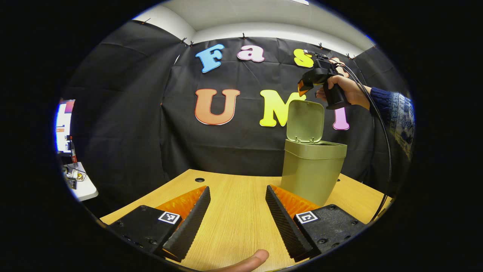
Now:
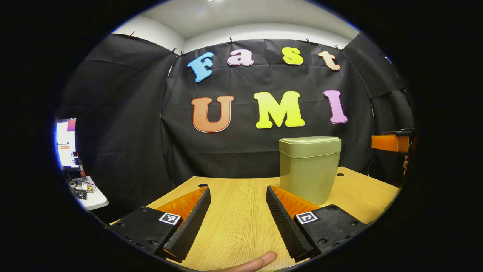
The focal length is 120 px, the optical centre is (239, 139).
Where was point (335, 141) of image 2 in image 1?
[342, 146]
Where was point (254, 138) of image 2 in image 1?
[256, 136]
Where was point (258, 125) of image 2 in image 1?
[261, 122]
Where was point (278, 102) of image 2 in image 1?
[284, 101]
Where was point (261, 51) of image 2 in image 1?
[273, 50]
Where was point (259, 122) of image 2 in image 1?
[263, 120]
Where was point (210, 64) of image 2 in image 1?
[220, 56]
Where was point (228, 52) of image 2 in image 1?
[239, 46]
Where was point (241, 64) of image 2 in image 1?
[251, 59]
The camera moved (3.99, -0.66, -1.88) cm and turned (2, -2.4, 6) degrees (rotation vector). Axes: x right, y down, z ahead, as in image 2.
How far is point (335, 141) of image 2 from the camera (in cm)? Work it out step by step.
Match in image 1: (342, 146)
Lens distortion: too large to triangulate
Depth by eye ≈ 26.4 cm
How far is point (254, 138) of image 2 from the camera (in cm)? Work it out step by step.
Match in image 1: (256, 136)
Lens distortion: small
Corrected for the turn = (256, 136) rotated by (-2, 2.4, -6) degrees = (261, 138)
Disparity in x = 261 - 254 = 7 px, too small to triangulate
Depth by eye ≈ 76.9 cm
